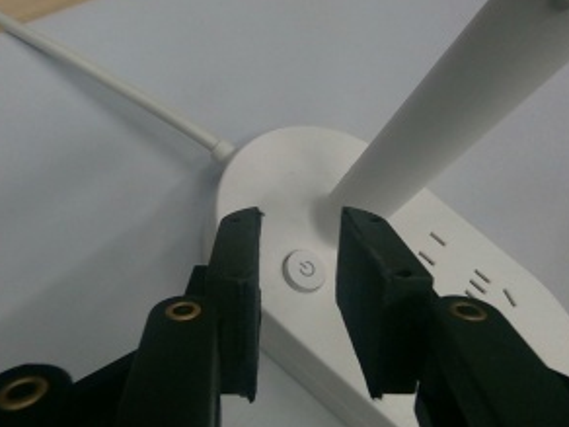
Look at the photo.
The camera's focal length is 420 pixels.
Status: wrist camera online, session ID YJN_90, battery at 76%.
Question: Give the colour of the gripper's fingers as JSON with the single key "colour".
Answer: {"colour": "black"}

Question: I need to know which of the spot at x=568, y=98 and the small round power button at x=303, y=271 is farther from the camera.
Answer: The spot at x=568, y=98

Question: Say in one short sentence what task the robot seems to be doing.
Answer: The gripper seems to be reaching to press a button on a white device.

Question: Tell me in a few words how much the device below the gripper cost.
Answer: Can't tell its price from the photo.

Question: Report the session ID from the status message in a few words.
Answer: Session ID YJN_90.

